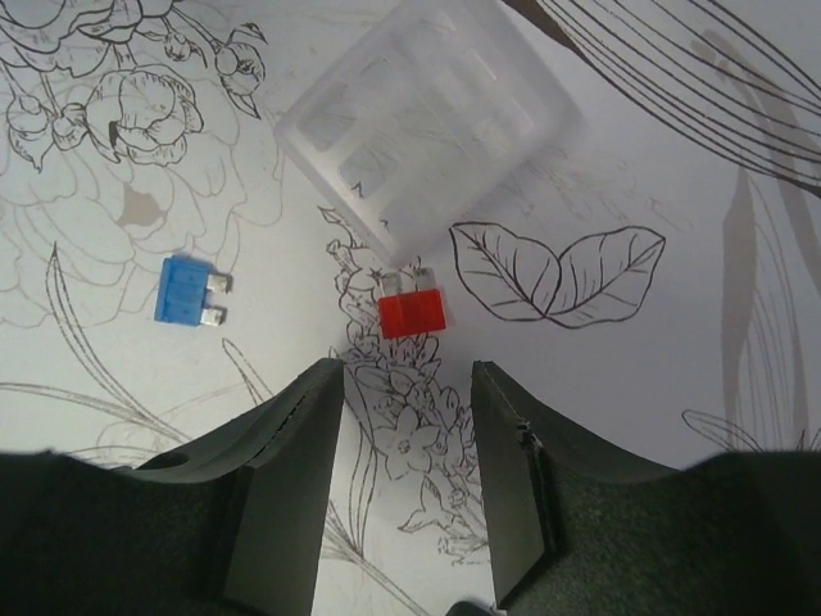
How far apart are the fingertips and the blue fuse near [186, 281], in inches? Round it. The gap is 3in.
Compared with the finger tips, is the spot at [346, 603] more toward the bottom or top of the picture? The spot at [346, 603] is closer to the bottom edge than the finger tips.
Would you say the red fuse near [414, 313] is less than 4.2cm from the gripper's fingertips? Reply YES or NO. YES
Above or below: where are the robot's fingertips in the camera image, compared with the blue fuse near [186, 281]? In the camera image, the robot's fingertips are below the blue fuse near [186, 281].
